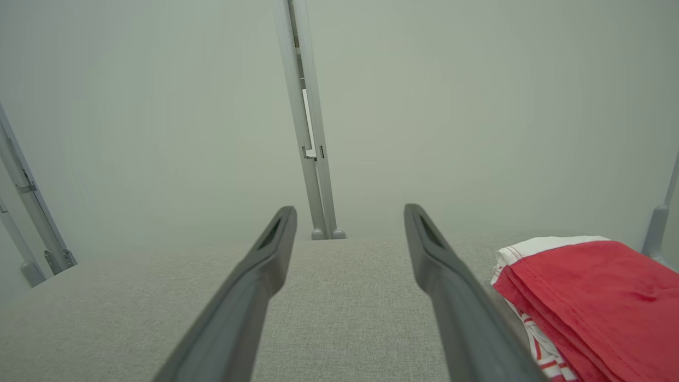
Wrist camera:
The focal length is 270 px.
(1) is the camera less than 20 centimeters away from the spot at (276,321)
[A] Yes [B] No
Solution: B
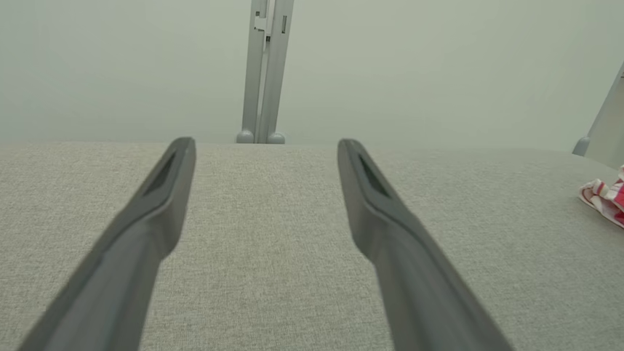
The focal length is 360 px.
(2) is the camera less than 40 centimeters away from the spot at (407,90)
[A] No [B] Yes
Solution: A
